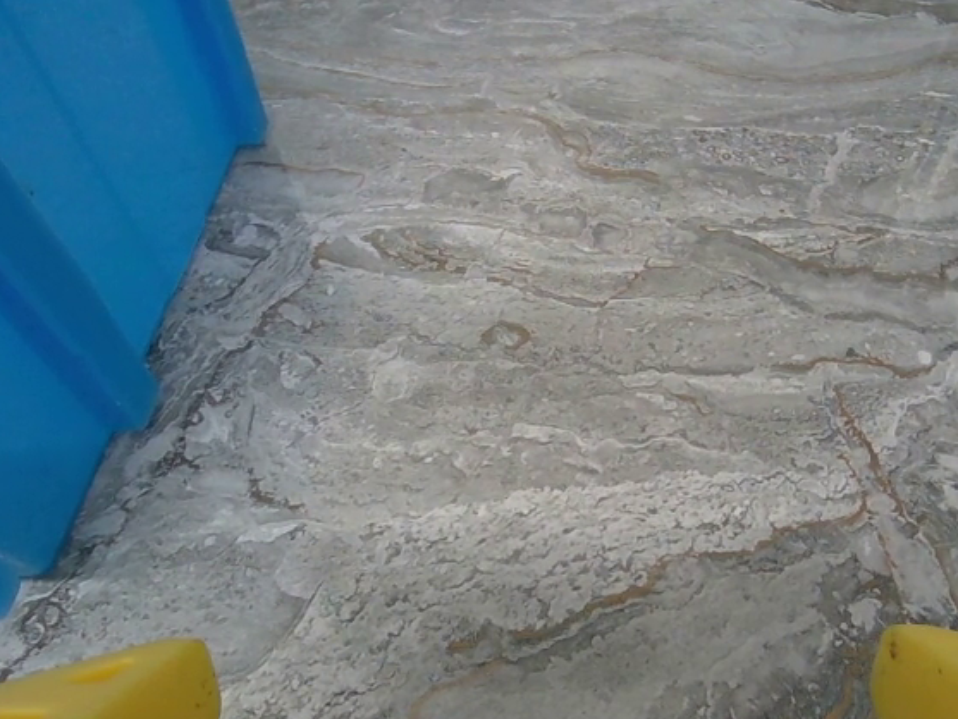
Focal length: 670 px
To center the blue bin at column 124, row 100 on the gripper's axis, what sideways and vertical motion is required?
12 centimeters to the left, 7 centimeters up
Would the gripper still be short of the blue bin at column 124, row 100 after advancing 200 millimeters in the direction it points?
No
